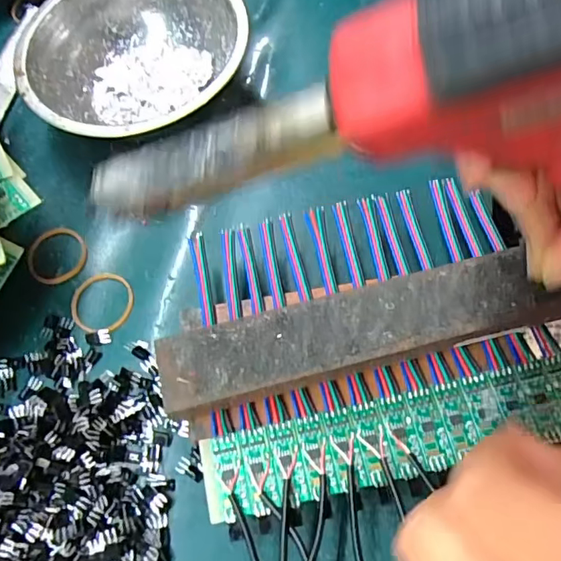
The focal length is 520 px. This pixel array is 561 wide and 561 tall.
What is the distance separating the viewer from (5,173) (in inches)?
9.73

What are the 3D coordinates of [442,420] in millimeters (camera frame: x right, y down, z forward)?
(67, 58, 215)

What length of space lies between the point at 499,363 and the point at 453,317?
3.2 centimetres

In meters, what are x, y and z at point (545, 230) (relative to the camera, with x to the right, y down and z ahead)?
(0.088, -0.017, 0.173)

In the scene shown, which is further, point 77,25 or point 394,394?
point 77,25

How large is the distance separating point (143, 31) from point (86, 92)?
0.06 m

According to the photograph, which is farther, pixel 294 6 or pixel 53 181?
pixel 294 6

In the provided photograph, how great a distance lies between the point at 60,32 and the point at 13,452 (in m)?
0.24

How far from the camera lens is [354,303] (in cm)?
21.7

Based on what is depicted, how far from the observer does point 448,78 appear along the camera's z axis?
0.11m

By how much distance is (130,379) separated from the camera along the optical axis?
9.64 inches

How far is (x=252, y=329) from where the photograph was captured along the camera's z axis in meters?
0.22

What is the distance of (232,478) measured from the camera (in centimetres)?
21.1

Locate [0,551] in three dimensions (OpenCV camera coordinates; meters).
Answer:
(-0.115, 0.112, 0.214)

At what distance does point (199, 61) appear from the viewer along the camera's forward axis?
322mm

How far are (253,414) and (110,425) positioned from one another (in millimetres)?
67

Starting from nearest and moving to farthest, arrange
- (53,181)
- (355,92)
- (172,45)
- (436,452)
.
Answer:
(355,92), (436,452), (53,181), (172,45)

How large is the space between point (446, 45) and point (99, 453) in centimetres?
20.7

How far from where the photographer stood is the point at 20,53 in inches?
11.55

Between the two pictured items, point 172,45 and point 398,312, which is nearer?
point 398,312

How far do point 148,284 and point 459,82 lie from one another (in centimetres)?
19.6

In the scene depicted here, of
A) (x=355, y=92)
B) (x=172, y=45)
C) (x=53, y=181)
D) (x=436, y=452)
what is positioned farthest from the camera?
(x=172, y=45)

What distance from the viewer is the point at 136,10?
0.33 meters
